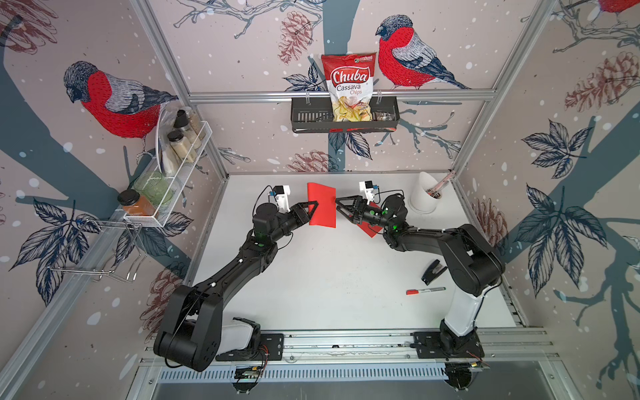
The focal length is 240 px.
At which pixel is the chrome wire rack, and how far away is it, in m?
(112, 250), 0.654 m
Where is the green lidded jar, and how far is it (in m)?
(153, 187), 0.719 m
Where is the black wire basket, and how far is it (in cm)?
(309, 115), 95.6 cm
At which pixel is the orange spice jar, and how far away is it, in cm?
(133, 203), 60.4 cm
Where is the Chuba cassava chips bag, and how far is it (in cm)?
(349, 75), 80.9 cm
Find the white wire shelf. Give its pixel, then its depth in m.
(159, 195), 0.671 m
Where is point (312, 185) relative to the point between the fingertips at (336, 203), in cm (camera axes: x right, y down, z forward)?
-8.0, -6.2, -0.3
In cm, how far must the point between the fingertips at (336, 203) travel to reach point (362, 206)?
10.4
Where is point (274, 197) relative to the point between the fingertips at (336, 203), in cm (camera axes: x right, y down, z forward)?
-19.2, -2.4, -9.1
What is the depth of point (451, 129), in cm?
111.9
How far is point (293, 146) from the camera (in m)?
1.173
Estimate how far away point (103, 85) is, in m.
0.629
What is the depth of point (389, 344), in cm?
76.2
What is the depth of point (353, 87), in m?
0.843
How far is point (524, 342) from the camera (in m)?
0.763
